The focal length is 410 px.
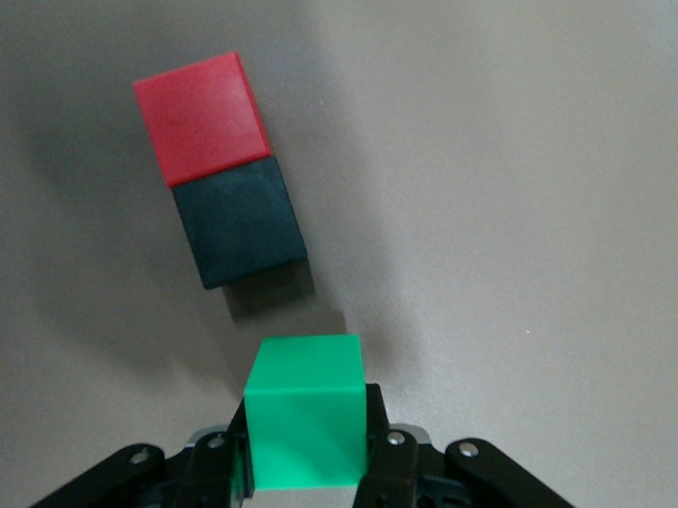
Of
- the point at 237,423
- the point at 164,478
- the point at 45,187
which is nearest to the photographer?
the point at 164,478

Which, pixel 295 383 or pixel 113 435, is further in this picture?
pixel 113 435

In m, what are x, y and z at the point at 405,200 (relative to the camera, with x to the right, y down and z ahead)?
(0.027, -0.023, 0.173)

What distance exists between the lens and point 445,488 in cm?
10.3

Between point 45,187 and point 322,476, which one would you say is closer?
point 322,476

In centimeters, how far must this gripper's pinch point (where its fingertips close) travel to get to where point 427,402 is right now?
4.9

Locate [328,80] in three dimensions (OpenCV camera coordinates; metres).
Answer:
(-0.005, -0.073, 0.170)

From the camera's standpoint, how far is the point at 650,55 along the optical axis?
0.182 m

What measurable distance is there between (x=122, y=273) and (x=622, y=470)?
23.2 cm

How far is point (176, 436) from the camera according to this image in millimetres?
165

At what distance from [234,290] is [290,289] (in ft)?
0.074

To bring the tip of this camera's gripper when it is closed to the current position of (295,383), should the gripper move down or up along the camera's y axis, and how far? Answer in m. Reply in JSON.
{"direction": "up", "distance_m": 0.021}

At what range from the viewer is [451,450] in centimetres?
10.9

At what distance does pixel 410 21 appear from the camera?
0.173 meters

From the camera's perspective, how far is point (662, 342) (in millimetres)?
183

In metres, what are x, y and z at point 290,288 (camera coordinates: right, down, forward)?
(-0.021, 0.013, 0.169)

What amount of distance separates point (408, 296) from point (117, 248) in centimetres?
12.0

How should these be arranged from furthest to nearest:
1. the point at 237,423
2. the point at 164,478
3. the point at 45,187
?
the point at 45,187 > the point at 237,423 > the point at 164,478

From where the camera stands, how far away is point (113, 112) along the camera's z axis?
162 mm

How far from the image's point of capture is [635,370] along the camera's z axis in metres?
0.182

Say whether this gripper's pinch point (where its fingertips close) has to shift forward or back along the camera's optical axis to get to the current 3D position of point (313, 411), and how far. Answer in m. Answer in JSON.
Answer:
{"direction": "back", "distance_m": 0.043}

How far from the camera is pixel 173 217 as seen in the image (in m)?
0.165

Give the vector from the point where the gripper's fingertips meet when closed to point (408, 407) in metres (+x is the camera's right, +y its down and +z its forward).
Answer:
(0.039, 0.005, 0.009)

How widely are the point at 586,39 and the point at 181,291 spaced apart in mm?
205

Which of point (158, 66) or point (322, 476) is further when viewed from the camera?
point (158, 66)

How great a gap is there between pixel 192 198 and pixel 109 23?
9.3 cm
